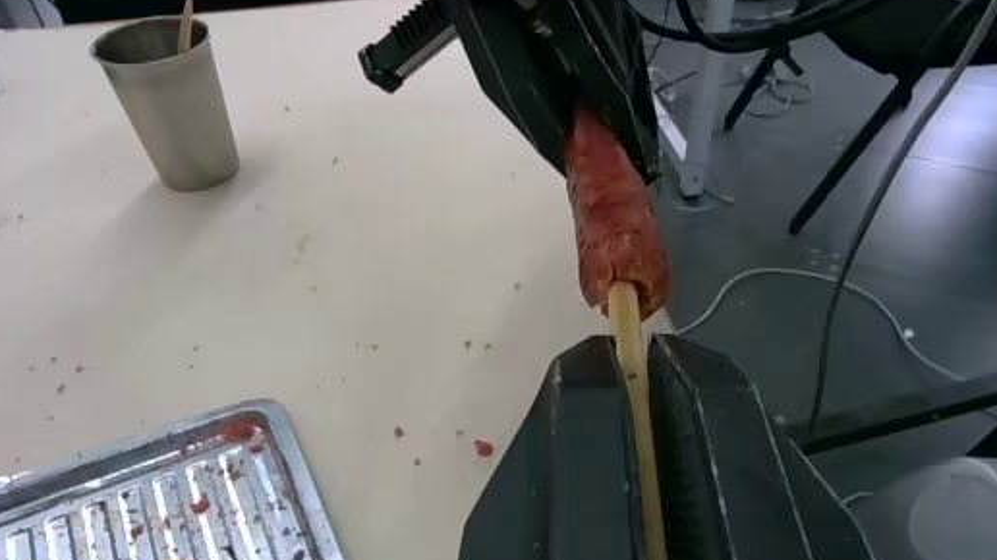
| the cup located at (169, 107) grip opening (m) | 0.053 |
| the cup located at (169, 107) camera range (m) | 0.416 |
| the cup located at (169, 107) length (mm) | 96 |
